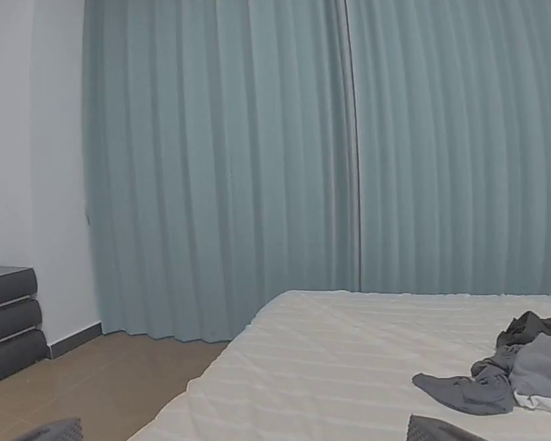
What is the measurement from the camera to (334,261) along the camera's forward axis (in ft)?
5.88

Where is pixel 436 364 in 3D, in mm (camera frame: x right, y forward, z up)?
(402, 772, -343)

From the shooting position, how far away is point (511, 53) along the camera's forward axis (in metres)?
1.53

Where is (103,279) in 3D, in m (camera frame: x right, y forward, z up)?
(-1.132, 2.100, -0.376)

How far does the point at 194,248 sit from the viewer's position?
198.0 cm

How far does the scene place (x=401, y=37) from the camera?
5.405 feet

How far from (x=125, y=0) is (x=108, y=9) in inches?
5.37

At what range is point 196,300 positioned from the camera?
2.01 meters

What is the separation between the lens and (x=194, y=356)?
1863 mm

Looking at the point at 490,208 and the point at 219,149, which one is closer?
the point at 490,208

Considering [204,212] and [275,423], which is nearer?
[275,423]

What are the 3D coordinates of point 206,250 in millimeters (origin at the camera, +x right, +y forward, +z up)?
(-395, 1972, -170)

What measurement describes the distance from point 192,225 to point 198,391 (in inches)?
53.21

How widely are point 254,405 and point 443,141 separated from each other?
1.54 meters

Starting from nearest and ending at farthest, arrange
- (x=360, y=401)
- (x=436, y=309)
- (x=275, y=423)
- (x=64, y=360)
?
1. (x=275, y=423)
2. (x=360, y=401)
3. (x=436, y=309)
4. (x=64, y=360)

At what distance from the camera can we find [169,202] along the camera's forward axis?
1.98 meters

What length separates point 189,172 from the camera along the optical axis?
76.46 inches

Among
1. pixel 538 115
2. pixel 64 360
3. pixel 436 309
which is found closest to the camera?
pixel 436 309

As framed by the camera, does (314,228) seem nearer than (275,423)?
No

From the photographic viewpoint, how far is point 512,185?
1580 mm

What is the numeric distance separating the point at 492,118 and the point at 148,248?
2.04 meters

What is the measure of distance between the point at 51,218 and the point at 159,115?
88.0cm

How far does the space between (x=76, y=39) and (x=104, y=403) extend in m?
2.20
